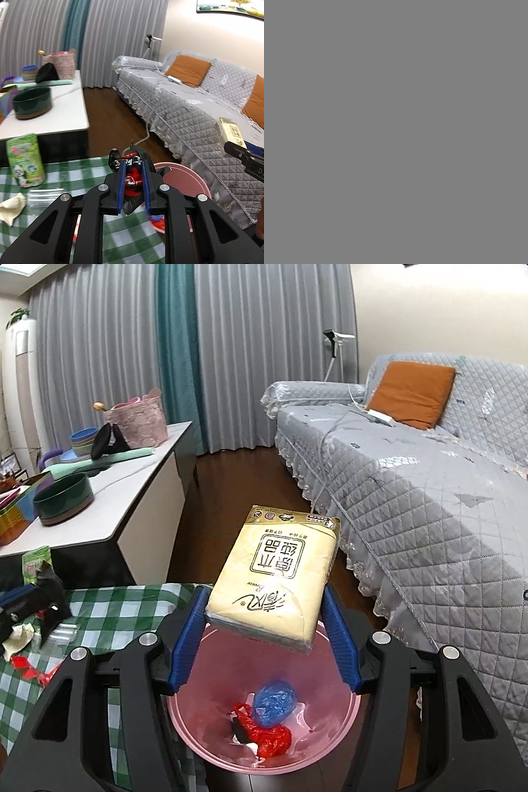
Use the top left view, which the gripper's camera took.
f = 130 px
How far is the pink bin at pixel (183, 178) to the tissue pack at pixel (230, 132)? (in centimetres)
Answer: 29.0
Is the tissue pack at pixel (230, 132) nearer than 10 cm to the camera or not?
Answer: no
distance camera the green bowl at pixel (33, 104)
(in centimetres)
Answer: 25.5
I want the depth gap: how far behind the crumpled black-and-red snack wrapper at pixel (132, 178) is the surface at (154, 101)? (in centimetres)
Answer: 78.0
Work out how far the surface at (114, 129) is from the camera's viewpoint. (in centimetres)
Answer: 105.5
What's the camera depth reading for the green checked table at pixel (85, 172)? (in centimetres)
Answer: 28.5
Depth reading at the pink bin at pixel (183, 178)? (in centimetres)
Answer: 40.1
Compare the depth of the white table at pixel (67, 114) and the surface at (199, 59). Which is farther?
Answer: surface at (199, 59)
